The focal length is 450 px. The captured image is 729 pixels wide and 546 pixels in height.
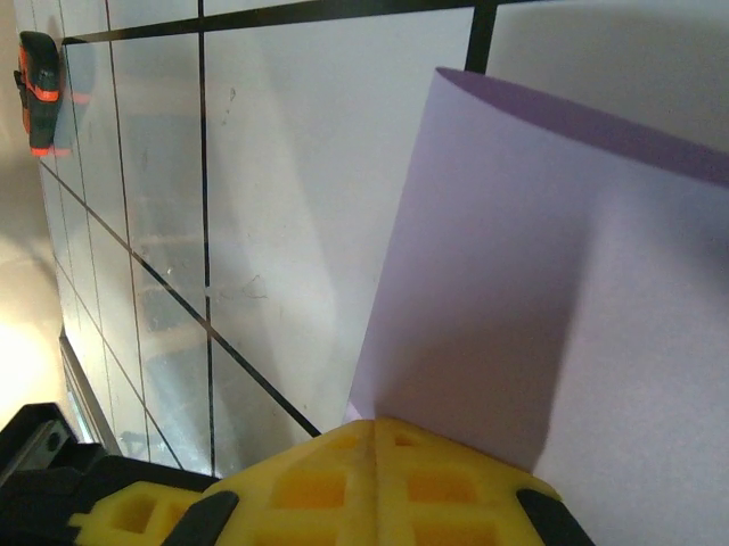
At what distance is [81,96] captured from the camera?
0.854ft

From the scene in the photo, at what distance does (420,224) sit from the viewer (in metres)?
0.078

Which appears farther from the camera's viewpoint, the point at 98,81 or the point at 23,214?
the point at 23,214

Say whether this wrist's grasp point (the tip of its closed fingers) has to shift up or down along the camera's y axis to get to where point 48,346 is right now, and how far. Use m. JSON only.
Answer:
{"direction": "down", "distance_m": 0.054}

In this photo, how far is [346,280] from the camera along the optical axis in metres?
0.099

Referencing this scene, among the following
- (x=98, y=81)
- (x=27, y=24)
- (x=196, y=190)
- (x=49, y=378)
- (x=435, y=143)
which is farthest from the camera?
(x=49, y=378)

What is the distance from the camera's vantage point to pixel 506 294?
0.221 feet

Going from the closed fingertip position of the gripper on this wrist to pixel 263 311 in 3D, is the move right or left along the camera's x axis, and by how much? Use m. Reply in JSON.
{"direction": "left", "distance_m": 0.031}

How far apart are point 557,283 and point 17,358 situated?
683 millimetres

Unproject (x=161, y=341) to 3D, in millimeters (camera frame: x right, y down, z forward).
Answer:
(-100, 31, 220)

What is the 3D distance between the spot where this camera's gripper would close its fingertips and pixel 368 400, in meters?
0.009

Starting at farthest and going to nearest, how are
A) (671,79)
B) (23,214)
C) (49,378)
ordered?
1. (49,378)
2. (23,214)
3. (671,79)

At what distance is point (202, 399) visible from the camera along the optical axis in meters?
0.187

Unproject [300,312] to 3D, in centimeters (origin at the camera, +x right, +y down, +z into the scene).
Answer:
(-1.6, 0.9, 11.6)

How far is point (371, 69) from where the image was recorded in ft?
0.271

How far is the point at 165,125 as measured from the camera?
0.165 meters

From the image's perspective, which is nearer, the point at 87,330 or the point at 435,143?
the point at 435,143

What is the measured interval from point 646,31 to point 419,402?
66 mm

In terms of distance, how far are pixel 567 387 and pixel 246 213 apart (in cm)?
9.7

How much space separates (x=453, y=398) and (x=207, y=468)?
0.159 metres

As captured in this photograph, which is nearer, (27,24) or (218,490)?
(218,490)

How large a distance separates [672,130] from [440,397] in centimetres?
5.4

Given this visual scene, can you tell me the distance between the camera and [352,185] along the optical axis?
0.302ft

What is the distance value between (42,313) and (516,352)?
64.8 centimetres

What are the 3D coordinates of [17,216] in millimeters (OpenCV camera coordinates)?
(-391, -69, 502)

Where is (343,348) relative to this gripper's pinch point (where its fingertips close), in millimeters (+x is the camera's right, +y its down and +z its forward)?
(-7, -18, 11)

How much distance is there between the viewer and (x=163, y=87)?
16.1cm
